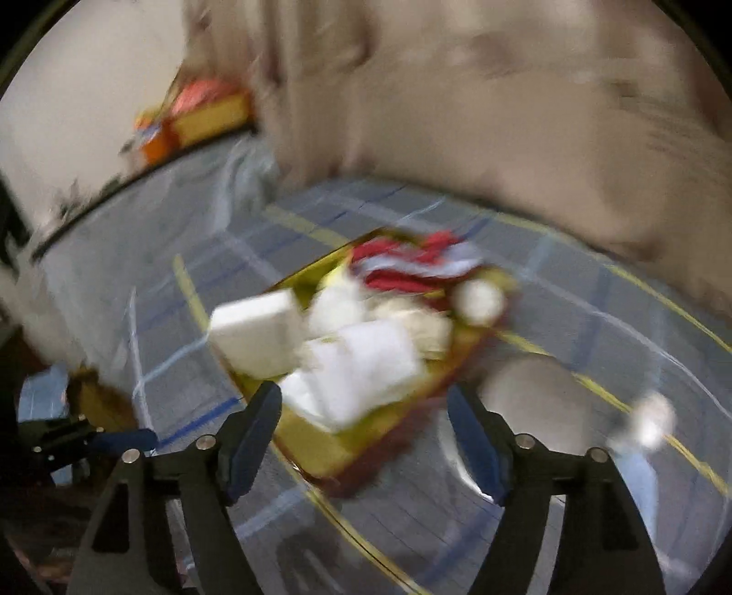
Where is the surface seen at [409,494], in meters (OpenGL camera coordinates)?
(0.029, -0.119, -0.153)

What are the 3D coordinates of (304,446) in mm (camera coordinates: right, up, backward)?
(-44, -100, -186)

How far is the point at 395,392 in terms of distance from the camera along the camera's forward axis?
18.1 centimetres

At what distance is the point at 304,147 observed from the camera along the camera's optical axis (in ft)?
1.982

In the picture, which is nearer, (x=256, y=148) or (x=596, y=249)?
(x=596, y=249)

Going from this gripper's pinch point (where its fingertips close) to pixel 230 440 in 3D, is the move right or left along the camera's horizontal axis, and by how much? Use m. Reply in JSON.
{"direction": "left", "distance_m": 0.042}

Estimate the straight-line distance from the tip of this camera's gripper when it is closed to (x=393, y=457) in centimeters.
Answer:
8.0

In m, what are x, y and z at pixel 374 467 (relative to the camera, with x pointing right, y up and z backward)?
(0.006, -0.106, -0.169)

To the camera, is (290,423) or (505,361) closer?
(505,361)

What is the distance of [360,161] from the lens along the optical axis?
22.52 inches

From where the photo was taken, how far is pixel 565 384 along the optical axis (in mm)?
151

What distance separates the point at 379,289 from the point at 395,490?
14.9 cm

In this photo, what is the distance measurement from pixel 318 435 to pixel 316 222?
1.129 ft

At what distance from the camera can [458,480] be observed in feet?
0.511

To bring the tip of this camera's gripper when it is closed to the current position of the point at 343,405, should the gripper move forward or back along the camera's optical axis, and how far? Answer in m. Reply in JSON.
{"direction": "forward", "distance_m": 0.035}

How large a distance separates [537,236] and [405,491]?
368 millimetres

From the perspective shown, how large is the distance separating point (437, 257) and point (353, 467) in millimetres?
175

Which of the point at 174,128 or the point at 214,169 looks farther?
the point at 214,169

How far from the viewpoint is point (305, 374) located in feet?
0.547

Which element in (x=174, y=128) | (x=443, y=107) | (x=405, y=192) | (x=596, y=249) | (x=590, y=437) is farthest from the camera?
(x=174, y=128)

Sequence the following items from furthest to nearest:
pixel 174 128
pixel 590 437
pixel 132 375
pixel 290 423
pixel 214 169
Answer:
pixel 214 169 > pixel 174 128 > pixel 132 375 > pixel 290 423 > pixel 590 437

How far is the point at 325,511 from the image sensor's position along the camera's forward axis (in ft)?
0.483

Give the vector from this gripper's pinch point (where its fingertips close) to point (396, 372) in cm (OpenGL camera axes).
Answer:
(1.9, -0.4, -5.0)

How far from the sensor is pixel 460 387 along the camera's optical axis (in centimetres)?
9.6

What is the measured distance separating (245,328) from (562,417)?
0.231 m

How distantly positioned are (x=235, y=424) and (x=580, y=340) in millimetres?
295

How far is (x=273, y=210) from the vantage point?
506 mm
